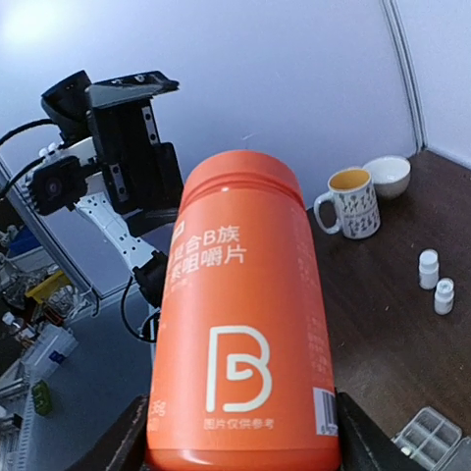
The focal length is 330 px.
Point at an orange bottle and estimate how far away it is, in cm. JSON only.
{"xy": [242, 397], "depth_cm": 6.5}
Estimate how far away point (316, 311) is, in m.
0.089
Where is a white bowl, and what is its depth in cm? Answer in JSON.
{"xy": [391, 171], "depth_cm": 70.1}
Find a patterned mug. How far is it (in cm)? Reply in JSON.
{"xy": [351, 193], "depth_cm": 57.5}
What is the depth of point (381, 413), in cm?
36.1
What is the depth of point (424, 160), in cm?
76.3
